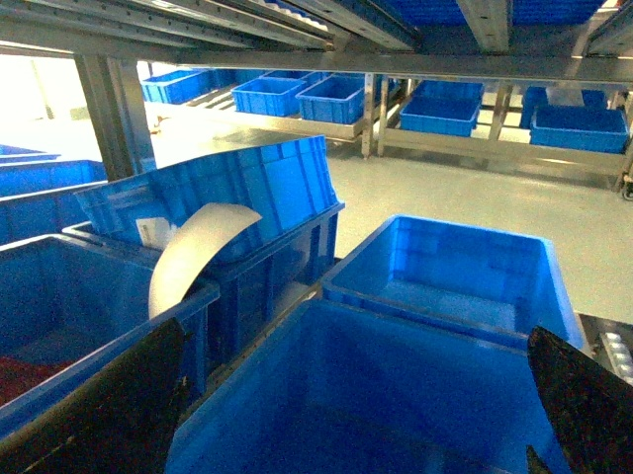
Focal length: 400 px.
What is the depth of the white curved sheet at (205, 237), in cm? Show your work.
Physical span ≈ 17.0 cm
Edge pixels: (148, 297), (237, 204)
Span in the image = √((237 − 148)² + (297 − 204)²) = 129 px
Distance = focal length × physical span ÷ span in the image = 400 × 17.0 ÷ 129 = 52.7 cm
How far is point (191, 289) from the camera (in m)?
0.506
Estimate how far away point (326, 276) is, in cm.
56.5
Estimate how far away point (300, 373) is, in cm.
48.4
